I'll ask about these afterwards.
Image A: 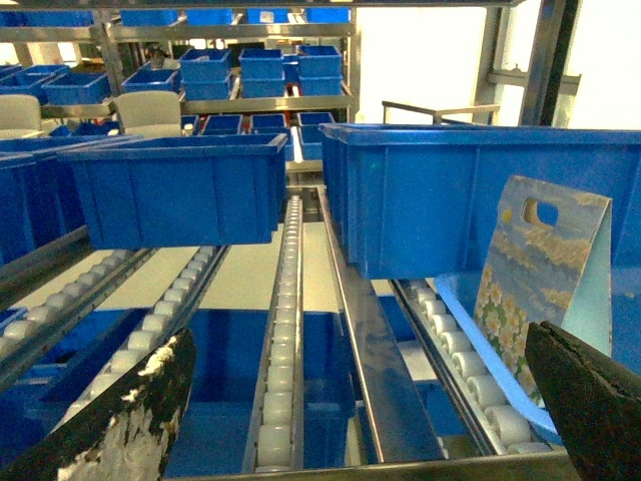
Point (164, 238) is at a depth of 68.3 cm.
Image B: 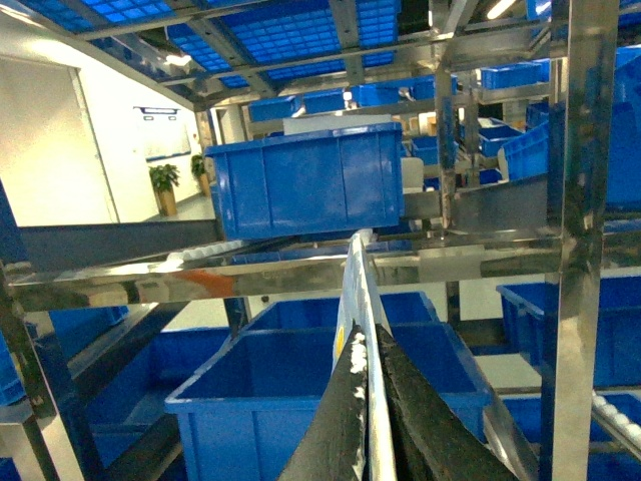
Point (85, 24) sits 66.5 cm from the camera.
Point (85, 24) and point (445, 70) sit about 76.9 cm from each other.
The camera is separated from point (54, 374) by 51.9 cm.
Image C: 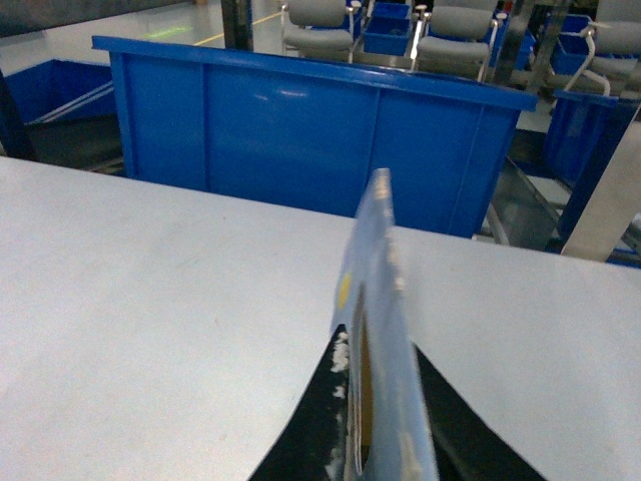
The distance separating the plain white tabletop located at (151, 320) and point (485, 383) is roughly 22.4 cm.
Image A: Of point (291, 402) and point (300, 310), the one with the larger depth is point (300, 310).
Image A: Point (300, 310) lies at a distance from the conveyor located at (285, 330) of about 5.4 cm.
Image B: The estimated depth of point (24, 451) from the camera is 55.1 cm.
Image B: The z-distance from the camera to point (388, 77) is 100.9 cm.
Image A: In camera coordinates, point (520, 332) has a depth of 31.3 cm.
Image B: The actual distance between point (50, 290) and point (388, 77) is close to 86.6 cm.
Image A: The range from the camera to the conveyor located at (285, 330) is 41.7 cm.
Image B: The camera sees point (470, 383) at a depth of 56.9 cm.
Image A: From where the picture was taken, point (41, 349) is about 44.5 cm away.
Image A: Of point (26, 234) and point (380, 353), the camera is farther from point (26, 234).
